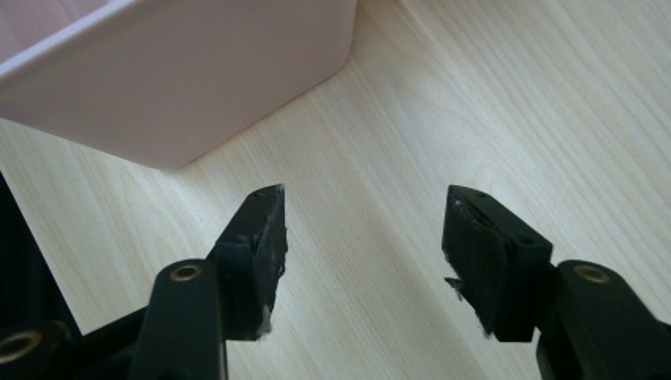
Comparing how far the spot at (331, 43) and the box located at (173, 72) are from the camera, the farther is the spot at (331, 43).
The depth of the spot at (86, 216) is 210 millimetres.
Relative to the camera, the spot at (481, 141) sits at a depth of 216 millimetres.
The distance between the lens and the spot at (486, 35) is 225 millimetres.
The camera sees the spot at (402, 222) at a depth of 209 millimetres.
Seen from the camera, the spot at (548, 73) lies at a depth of 222 millimetres.
